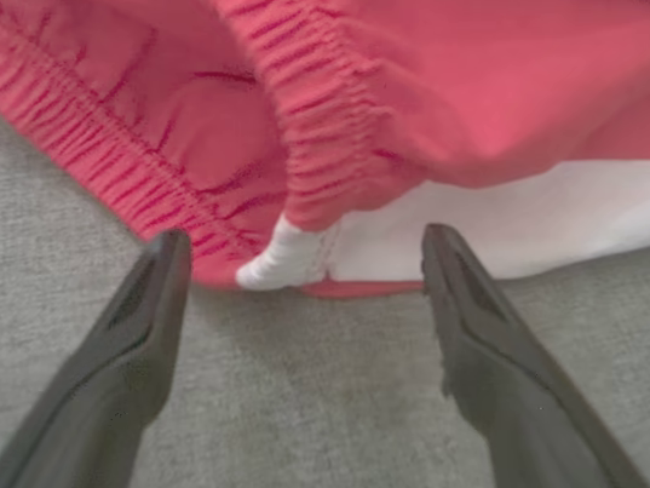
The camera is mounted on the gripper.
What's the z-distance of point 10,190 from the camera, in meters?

~0.132 meters

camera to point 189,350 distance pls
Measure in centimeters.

~12.3 centimeters

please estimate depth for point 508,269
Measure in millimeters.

~141 millimeters

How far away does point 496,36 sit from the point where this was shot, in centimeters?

~13.1 centimeters

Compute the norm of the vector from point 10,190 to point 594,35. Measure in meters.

~0.140 meters

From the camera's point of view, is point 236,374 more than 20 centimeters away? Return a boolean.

False

